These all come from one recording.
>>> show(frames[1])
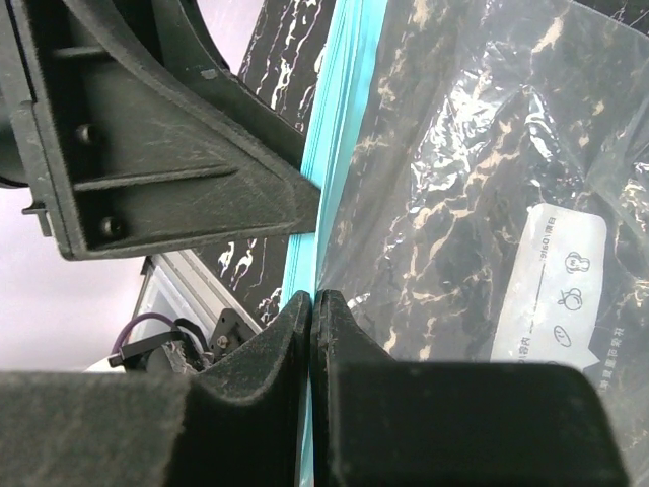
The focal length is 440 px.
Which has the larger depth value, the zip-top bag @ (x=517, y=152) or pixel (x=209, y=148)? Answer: Between the zip-top bag @ (x=517, y=152) and pixel (x=209, y=148), the one lying at greater depth is the zip-top bag @ (x=517, y=152).
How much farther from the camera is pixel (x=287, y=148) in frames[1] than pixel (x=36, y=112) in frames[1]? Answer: Along the depth axis, pixel (x=287, y=148) in frames[1] lies beyond pixel (x=36, y=112) in frames[1] by 5.7 centimetres.
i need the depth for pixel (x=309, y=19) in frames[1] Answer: Along the camera's viewing axis, pixel (x=309, y=19) in frames[1] is 49.3 centimetres out.
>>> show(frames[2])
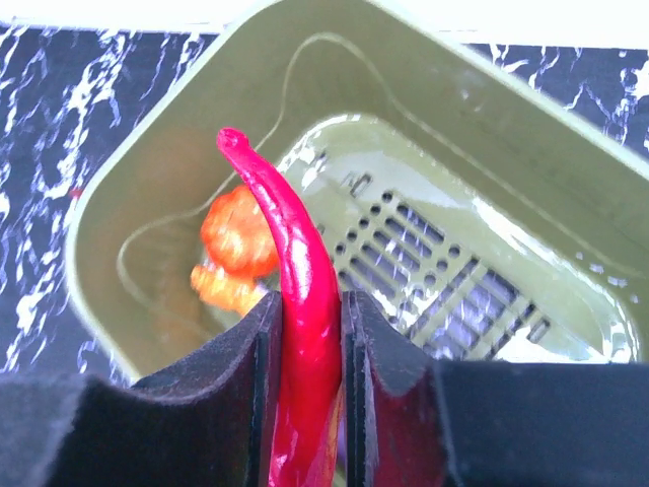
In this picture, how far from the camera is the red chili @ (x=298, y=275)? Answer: The red chili @ (x=298, y=275) lies at roughly 13.3 centimetres from the camera.
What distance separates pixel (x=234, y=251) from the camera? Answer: Pixel (x=234, y=251) appears at a camera distance of 35.2 centimetres.
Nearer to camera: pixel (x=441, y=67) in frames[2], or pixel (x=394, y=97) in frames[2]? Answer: Weighing pixel (x=441, y=67) in frames[2] against pixel (x=394, y=97) in frames[2] for camera distance, the nearer is pixel (x=441, y=67) in frames[2].
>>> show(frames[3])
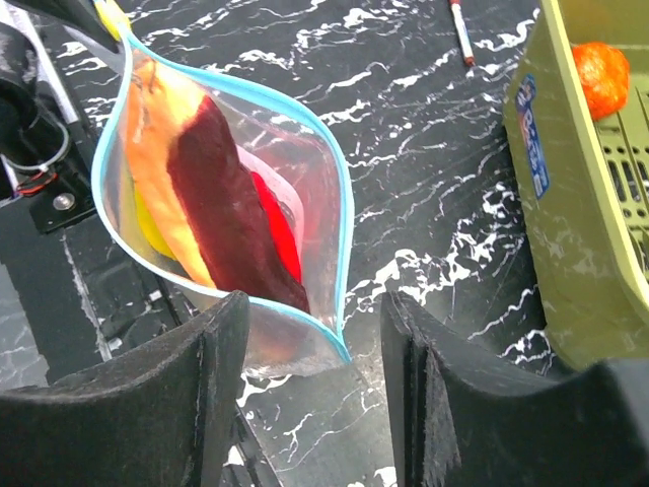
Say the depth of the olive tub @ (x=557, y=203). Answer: The camera sees the olive tub @ (x=557, y=203) at a depth of 34.9 centimetres.
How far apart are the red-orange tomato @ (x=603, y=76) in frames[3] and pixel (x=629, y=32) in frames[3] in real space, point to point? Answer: Taking depth into account, the red-orange tomato @ (x=603, y=76) in frames[3] and pixel (x=629, y=32) in frames[3] are 8.1 centimetres apart.
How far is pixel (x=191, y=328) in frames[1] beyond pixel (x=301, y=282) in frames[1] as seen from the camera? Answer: The depth of pixel (x=191, y=328) in frames[1] minus the depth of pixel (x=301, y=282) in frames[1] comes out to 42.1 centimetres.
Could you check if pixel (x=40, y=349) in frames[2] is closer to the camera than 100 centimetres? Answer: Yes
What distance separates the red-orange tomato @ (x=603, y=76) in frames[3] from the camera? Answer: From the lens, the red-orange tomato @ (x=603, y=76) in frames[3] is about 42.1 centimetres away.
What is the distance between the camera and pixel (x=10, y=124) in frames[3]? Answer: The estimated depth of pixel (x=10, y=124) in frames[3] from the camera is 39.2 centimetres.
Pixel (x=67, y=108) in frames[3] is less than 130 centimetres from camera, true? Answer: Yes
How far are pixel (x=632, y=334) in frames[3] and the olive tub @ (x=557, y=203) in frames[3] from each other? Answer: The real-world distance between pixel (x=632, y=334) in frames[3] and the olive tub @ (x=557, y=203) in frames[3] is approximately 12.0 centimetres.
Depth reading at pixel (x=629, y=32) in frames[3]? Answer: The distance from the camera to pixel (x=629, y=32) in frames[3] is 45.0 centimetres.
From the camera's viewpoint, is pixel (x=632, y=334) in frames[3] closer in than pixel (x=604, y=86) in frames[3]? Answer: Yes
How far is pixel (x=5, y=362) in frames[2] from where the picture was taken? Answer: Pixel (x=5, y=362) in frames[2] appears at a camera distance of 47.9 centimetres.
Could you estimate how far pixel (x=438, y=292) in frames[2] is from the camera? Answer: The picture puts pixel (x=438, y=292) in frames[2] at a depth of 37.1 centimetres.
